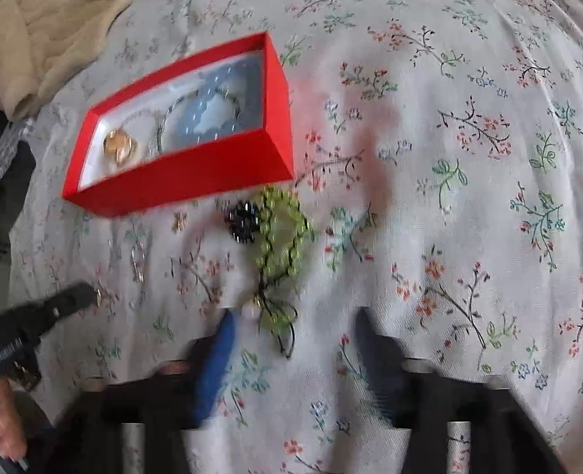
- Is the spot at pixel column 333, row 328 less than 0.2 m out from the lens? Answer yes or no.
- yes
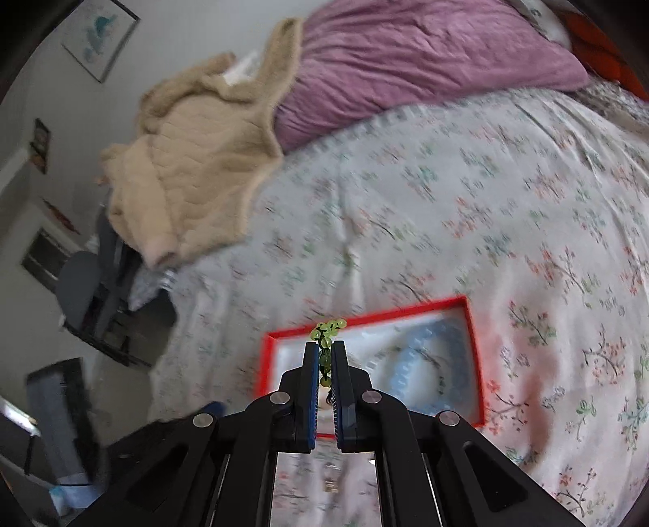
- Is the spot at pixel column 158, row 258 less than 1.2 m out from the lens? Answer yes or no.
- yes
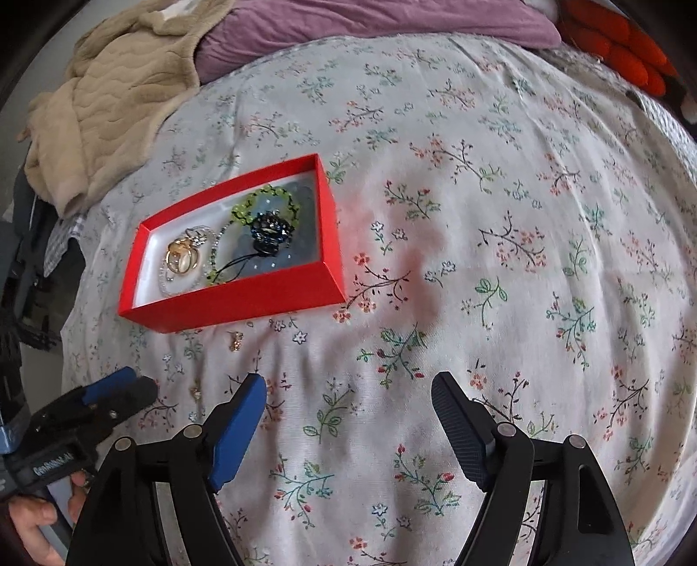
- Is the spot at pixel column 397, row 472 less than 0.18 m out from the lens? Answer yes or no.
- yes
